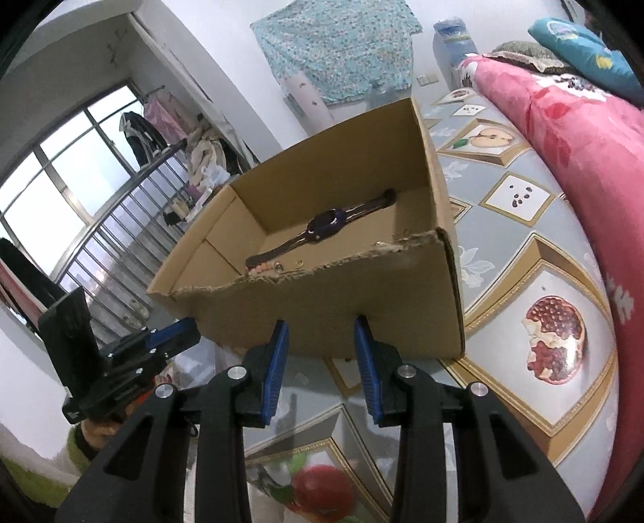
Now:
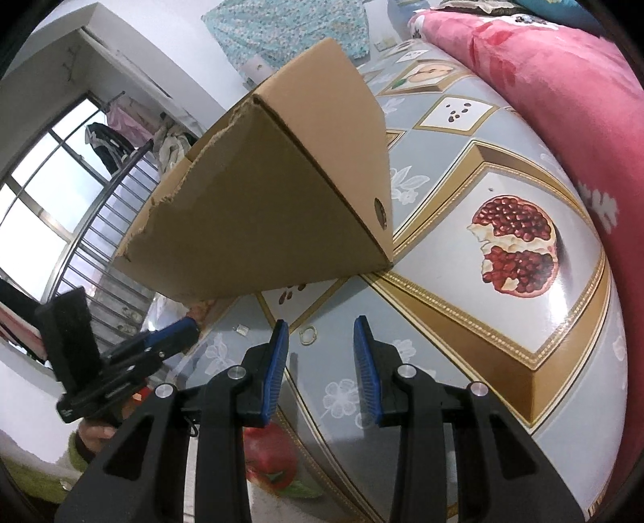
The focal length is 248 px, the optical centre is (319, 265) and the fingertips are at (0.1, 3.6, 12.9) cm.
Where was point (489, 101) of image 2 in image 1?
[547, 187]
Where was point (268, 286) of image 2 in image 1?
[337, 354]
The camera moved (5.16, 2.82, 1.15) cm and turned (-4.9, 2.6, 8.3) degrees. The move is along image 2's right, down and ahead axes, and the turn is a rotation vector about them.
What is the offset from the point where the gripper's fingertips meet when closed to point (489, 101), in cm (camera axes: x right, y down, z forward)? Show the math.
Match in image 1: (547, 187)
Lens distortion: too large to triangulate
Depth by eye: about 15.2 cm
Right of the camera: about 16.0 cm
Down from the camera: about -15.5 cm
From the fingertips = (right, down, depth) - fingertips = (16.0, -15.5, 15.2) - (0.1, 3.6, 12.9) = (15.9, -19.1, 2.3) cm
Would the fingertips close on that exact spot? no
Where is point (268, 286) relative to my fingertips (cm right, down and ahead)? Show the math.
Match in image 1: (337, 354)
Lens distortion: small
Without the rotation = (337, 354) rotated by (4.9, -2.6, -8.3) degrees = (336, 328)
Disparity in x = 336 - 268 = 68 px
Pixels from centre = 336 - 319 = 17 px
Depth = (focal length * move right - pixels from centre * move ahead) / disparity = (248 * 5.16 - 17 * 1.15) / 68 = (1279.68 - 19.55) / 68 = 1260.13 / 68 = 18.5 cm
Right of the camera = (x - centre x) * depth / focal length = (268 - 319) * 18.5 / 248 = -3.8 cm
Down from the camera = (y - centre y) * depth / focal length = (286 - 265) * 18.5 / 248 = 1.6 cm
From the fingertips = (right, down, depth) - fingertips = (-3.8, 1.6, 18.5) - (0.1, 3.6, 12.9) = (-3.9, -2.0, 5.6) cm
Would the fingertips close on that exact spot? no
